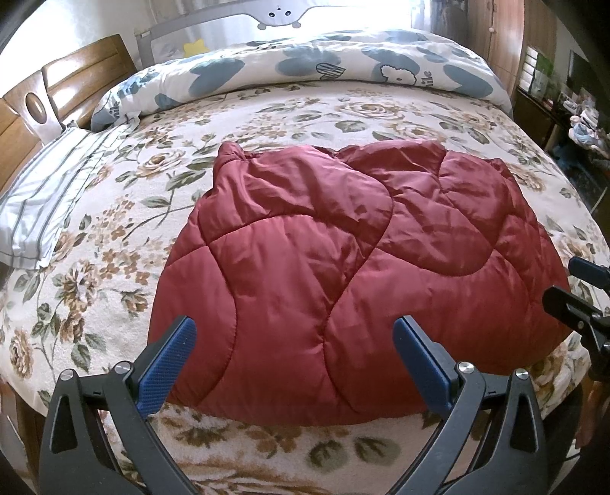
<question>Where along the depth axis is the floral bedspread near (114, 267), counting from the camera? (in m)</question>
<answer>The floral bedspread near (114, 267) sits about 0.31 meters away.</answer>
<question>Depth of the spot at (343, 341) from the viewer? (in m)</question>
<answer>It's roughly 0.14 meters from the lens.</answer>
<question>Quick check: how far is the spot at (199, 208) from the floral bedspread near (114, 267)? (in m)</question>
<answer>0.24 meters</answer>
